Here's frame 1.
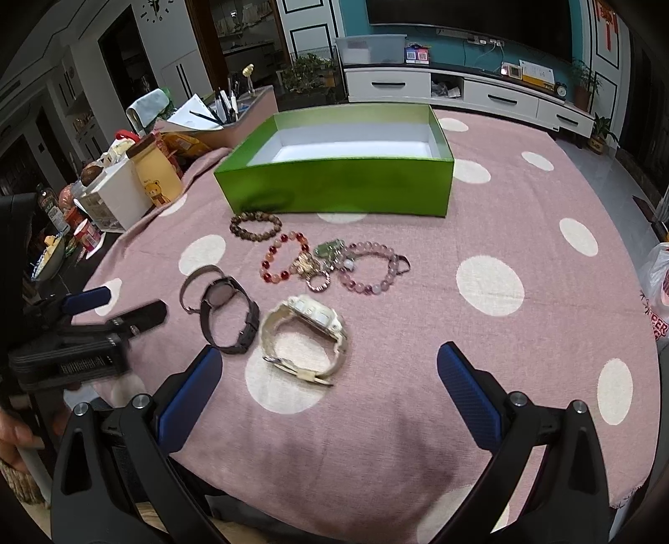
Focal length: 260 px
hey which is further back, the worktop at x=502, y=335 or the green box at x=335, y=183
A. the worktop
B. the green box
B. the green box
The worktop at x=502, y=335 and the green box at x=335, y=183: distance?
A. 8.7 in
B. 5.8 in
A. 8.7 in
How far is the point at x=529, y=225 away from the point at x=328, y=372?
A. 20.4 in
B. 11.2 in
B. 11.2 in
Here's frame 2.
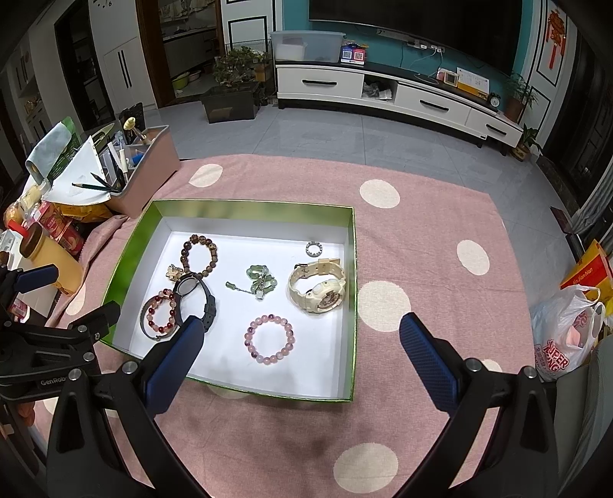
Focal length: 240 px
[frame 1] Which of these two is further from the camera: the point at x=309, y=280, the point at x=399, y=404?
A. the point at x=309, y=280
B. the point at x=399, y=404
A. the point at x=309, y=280
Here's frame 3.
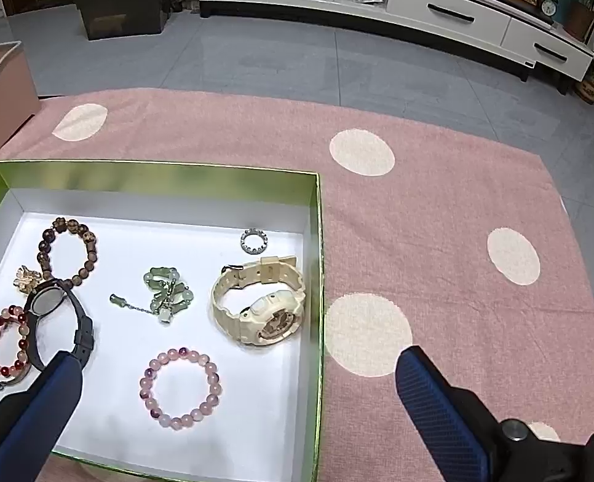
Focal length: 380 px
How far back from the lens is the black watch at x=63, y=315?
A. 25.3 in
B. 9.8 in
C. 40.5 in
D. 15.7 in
B. 9.8 in
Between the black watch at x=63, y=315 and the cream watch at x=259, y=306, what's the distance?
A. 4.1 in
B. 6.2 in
B. 6.2 in
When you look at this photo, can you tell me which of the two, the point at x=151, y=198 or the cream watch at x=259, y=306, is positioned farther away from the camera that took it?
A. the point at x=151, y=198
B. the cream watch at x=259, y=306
A. the point at x=151, y=198
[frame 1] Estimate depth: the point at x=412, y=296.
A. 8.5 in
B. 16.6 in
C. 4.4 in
A. 8.5 in
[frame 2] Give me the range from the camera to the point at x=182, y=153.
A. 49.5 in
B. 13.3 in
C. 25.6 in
A. 49.5 in
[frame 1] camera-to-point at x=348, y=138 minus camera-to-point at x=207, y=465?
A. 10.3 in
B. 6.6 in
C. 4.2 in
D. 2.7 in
A. 10.3 in
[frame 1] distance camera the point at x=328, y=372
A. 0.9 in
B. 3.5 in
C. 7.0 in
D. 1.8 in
C. 7.0 in
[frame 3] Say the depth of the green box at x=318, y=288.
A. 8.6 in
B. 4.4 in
A. 8.6 in
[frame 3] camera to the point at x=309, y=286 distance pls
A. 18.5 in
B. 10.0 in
B. 10.0 in
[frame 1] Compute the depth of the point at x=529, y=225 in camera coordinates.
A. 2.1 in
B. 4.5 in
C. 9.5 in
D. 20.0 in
C. 9.5 in
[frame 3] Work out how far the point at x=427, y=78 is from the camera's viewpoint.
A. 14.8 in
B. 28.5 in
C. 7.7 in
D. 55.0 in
D. 55.0 in
